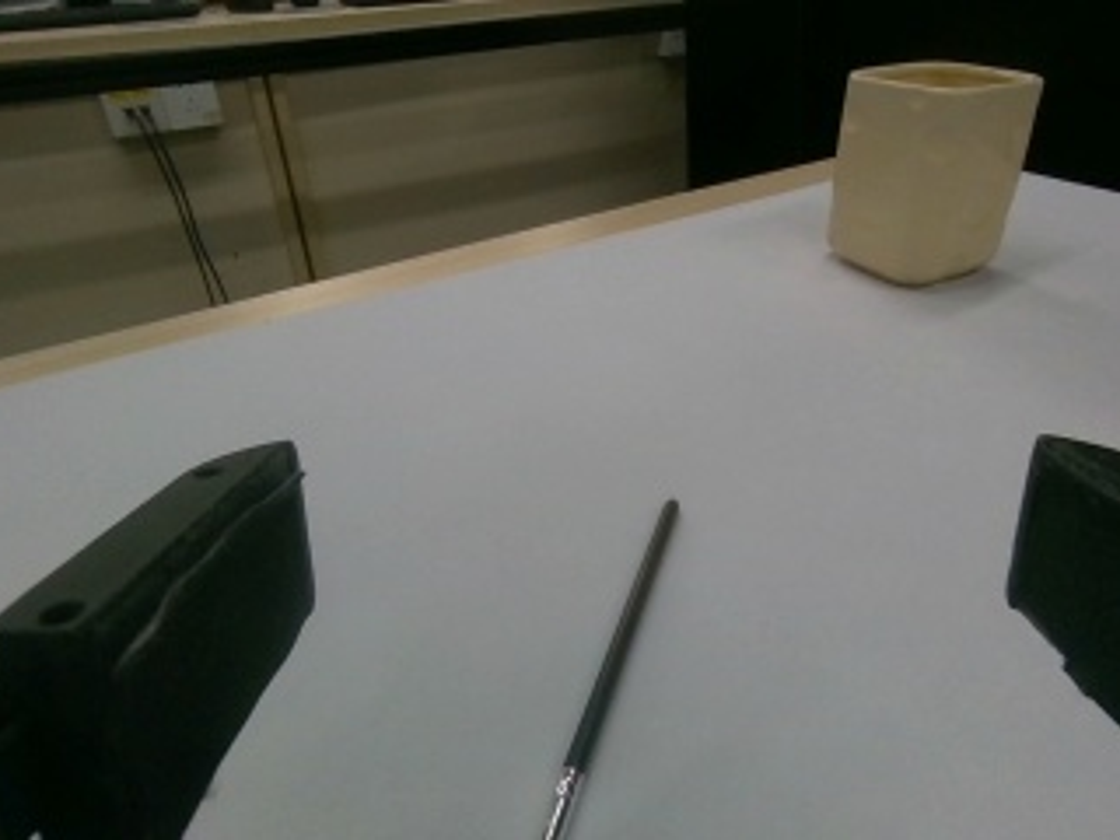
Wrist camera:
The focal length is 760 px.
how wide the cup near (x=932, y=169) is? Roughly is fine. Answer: 10 centimeters
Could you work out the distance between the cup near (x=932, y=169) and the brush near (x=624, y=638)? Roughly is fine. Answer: 31 centimeters
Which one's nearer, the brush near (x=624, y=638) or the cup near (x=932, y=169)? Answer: the brush
